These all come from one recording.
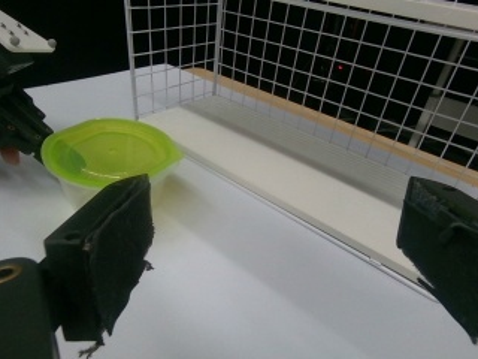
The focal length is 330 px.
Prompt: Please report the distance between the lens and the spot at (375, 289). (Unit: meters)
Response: 0.260 metres

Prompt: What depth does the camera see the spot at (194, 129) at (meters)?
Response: 0.427 metres

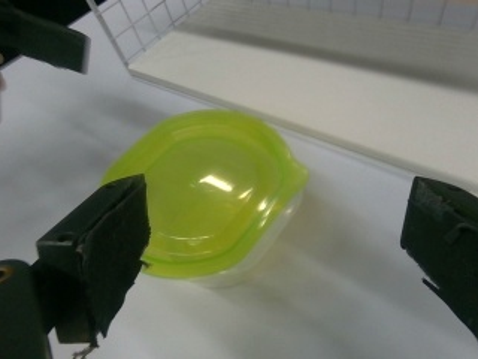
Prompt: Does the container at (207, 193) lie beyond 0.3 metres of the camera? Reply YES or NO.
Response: NO

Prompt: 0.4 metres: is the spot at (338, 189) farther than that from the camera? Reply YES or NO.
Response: NO

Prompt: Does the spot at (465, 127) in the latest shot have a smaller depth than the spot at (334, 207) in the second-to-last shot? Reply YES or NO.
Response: YES

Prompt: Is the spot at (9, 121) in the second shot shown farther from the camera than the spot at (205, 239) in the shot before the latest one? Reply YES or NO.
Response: YES

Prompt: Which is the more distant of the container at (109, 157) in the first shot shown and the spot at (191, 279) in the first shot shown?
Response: the container at (109, 157) in the first shot shown

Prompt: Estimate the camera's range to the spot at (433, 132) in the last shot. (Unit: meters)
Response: 0.215 metres

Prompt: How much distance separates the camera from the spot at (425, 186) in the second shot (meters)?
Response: 0.085 metres

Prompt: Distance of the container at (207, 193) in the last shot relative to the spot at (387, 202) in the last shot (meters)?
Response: 0.119 metres

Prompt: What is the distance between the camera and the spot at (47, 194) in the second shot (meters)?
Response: 0.278 metres

